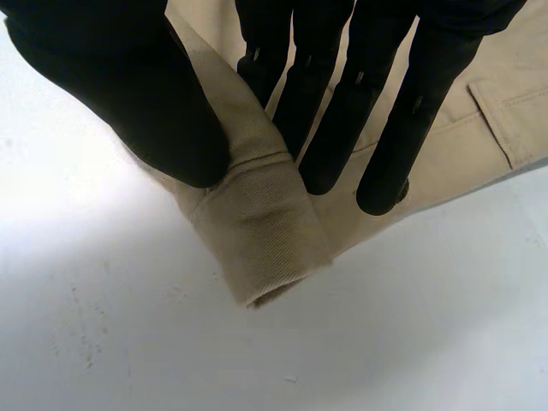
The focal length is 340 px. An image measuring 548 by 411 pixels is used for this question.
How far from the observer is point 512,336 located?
175 mm

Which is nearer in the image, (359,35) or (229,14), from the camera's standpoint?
(359,35)

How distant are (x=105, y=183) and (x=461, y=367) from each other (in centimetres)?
20.1

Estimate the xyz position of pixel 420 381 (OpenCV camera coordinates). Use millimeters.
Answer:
(73, 87, 163)

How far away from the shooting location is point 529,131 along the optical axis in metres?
0.186

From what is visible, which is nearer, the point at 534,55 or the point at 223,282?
the point at 223,282

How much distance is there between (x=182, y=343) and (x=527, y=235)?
20.0cm

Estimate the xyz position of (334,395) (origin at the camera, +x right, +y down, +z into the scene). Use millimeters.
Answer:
(30, 91, 158)

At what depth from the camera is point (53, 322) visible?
15.6cm

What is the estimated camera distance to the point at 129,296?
0.160 meters

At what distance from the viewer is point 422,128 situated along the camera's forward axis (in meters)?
0.118

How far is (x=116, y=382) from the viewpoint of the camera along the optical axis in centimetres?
15.3

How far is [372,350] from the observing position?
16.4 cm

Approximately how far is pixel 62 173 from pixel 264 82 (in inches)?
4.47

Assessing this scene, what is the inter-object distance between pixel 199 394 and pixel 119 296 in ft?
0.193

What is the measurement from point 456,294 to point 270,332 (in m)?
0.101

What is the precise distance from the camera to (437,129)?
0.595 ft

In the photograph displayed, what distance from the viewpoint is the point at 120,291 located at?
16.1cm

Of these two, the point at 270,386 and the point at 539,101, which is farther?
the point at 539,101

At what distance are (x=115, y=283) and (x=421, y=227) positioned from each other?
161 mm

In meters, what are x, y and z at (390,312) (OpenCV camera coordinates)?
(0.060, 0.056, 0.169)

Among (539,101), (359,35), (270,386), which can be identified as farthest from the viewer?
(539,101)

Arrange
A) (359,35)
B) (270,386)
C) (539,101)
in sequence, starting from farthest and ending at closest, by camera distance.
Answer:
(539,101) > (270,386) > (359,35)
